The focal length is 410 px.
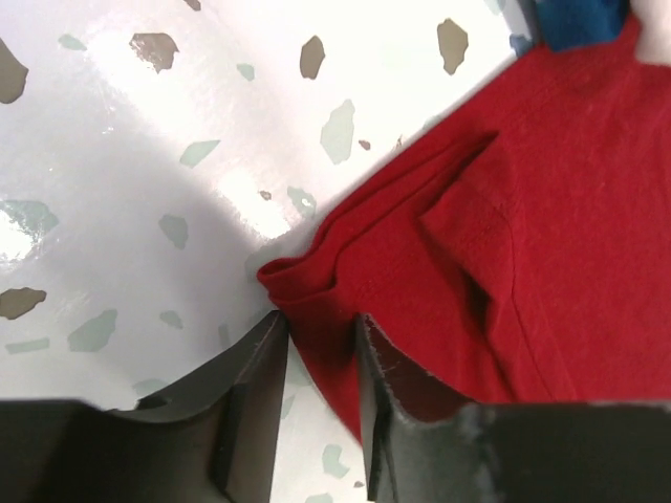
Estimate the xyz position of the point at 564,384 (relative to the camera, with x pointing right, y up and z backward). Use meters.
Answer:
(0.122, -0.071, -0.222)

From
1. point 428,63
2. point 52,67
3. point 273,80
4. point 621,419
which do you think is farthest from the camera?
point 428,63

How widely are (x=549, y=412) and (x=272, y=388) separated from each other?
84 millimetres

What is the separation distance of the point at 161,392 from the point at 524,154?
16.8cm

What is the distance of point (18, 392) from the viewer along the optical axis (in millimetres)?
122

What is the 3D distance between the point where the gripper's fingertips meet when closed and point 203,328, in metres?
0.040

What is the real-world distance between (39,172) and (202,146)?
45 millimetres

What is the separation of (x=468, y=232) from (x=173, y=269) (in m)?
0.111

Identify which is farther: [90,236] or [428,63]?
[428,63]

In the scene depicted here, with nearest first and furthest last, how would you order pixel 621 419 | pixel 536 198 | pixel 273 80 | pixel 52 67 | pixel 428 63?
pixel 621 419 → pixel 52 67 → pixel 273 80 → pixel 428 63 → pixel 536 198

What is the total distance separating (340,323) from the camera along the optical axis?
0.155 m

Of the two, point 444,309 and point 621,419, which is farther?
point 444,309

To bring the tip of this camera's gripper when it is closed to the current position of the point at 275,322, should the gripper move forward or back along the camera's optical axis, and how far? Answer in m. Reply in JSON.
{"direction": "back", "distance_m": 0.018}

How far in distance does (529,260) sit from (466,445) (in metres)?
0.181

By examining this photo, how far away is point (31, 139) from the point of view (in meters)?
0.112

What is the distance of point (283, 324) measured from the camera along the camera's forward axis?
135mm

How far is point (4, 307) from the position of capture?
11.7 cm

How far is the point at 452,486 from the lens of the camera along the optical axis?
1.43 inches

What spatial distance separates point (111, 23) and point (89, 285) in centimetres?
7.6

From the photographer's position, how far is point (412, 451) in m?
0.048

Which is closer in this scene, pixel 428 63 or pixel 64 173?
pixel 64 173

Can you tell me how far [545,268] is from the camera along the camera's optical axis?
20.0 cm

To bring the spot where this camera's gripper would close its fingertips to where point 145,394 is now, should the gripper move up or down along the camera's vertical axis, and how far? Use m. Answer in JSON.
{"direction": "down", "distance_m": 0.023}

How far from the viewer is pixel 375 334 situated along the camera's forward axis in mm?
118

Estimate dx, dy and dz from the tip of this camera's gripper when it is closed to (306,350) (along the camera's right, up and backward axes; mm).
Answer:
(-5, -12, -6)

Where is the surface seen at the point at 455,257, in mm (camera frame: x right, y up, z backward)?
(46, -1, -166)

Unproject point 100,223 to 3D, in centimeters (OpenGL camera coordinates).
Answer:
(-7.3, 0.9, -12.2)
